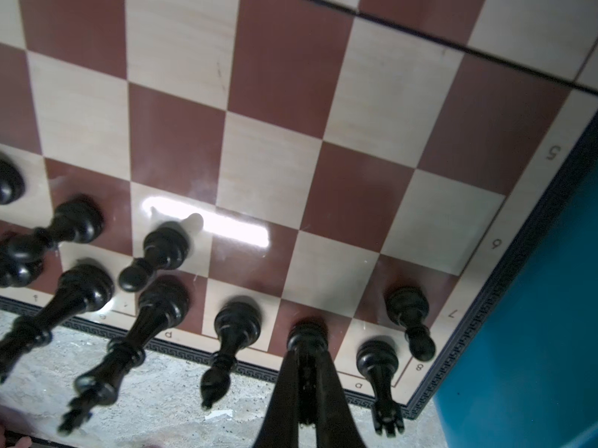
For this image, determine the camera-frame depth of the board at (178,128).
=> Depth: 8.2 cm.
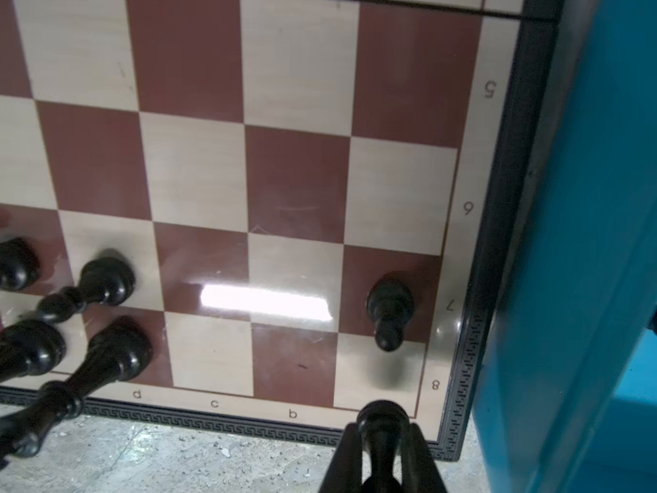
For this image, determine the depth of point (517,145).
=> Depth: 8.6 cm.
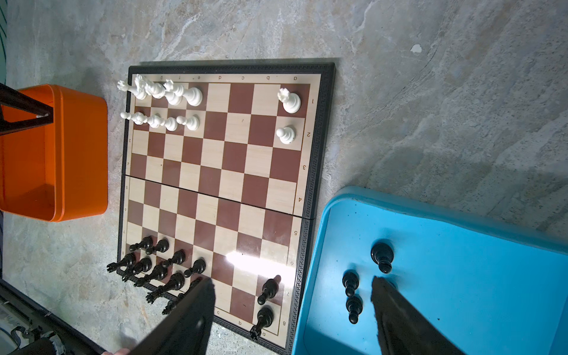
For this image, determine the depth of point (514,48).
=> Depth: 15.7 cm.
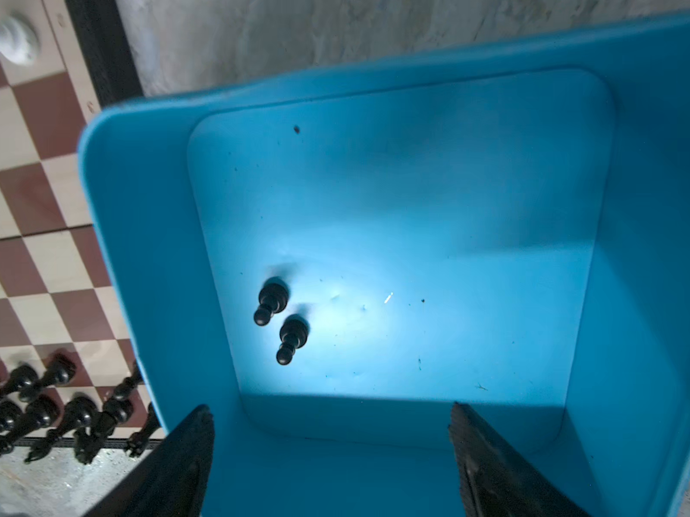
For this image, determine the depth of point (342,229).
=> Depth: 14.2 cm.
